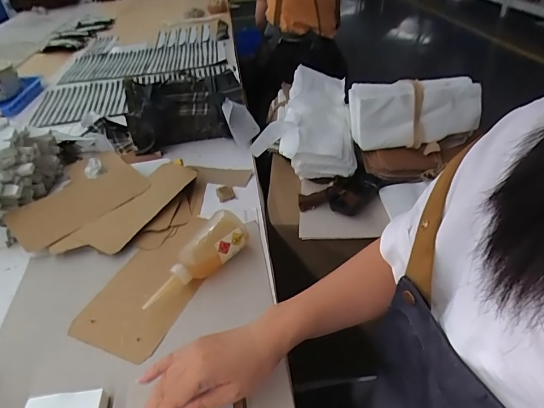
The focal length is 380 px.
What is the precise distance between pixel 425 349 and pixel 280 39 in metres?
1.721

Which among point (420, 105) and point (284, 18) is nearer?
point (420, 105)

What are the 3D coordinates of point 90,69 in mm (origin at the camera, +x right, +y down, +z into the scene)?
(-751, -555, 1560)

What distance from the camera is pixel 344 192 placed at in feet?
2.100

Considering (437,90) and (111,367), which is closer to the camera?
(111,367)

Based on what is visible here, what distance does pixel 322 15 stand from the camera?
5.423 ft

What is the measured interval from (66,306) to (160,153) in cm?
40.0

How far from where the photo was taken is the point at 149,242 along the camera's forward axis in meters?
0.594

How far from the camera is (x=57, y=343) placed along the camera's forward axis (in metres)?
0.485

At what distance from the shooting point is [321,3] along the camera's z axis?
1.627 metres

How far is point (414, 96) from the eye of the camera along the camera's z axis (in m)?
0.680

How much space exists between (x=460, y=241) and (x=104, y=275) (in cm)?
46.9

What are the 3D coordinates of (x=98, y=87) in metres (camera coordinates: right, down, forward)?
(-0.541, -0.361, 1.174)

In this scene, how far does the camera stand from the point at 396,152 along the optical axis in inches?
27.45

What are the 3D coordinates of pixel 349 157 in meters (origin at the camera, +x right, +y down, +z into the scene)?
(0.143, -0.085, 0.692)

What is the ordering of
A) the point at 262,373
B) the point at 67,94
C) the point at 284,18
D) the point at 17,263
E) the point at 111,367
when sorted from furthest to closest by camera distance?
the point at 284,18 > the point at 67,94 > the point at 17,263 > the point at 111,367 > the point at 262,373

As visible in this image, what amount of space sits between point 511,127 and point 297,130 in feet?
1.425

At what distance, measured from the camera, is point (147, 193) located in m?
0.672

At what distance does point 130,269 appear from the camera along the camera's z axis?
55.5cm

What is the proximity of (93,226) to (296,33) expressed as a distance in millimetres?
1480

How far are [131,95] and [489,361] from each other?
31.78 inches

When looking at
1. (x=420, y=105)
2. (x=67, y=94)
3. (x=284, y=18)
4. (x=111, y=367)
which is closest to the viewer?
(x=111, y=367)
